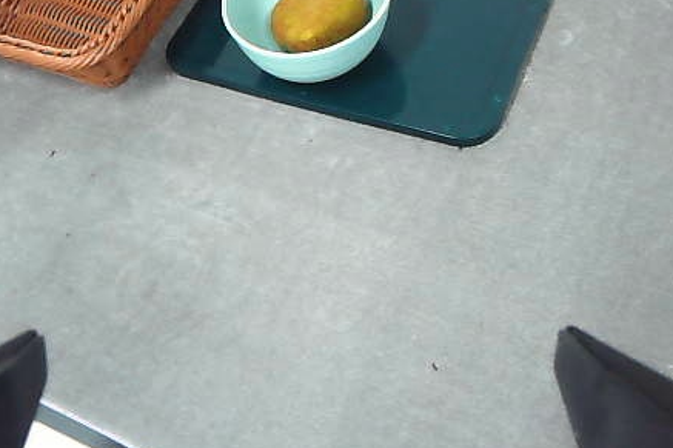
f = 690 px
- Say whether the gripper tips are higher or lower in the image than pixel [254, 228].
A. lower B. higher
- A
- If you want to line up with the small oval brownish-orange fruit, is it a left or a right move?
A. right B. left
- A
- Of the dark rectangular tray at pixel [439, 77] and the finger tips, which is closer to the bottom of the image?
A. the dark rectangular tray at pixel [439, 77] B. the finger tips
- B
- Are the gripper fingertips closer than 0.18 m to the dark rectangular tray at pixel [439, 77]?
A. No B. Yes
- A
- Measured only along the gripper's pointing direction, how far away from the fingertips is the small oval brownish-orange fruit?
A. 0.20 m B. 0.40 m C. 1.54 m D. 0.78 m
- B
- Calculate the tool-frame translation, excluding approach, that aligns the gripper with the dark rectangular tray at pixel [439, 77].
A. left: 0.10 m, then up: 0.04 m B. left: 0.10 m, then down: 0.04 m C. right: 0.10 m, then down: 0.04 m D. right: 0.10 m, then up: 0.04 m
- C
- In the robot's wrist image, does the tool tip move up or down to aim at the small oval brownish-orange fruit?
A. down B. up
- B
